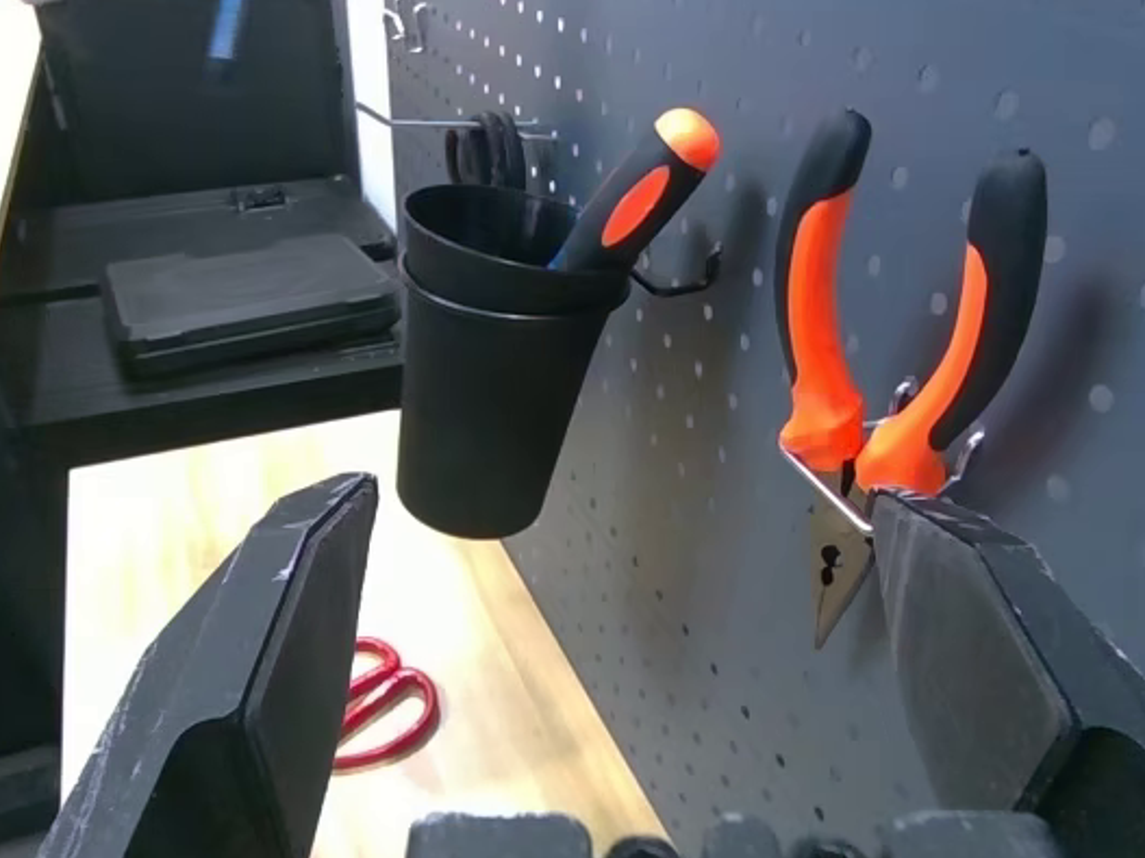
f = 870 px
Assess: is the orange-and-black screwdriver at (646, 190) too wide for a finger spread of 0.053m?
no
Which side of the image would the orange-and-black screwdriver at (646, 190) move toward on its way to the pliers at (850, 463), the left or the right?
right
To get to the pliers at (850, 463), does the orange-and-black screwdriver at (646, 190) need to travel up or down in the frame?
down
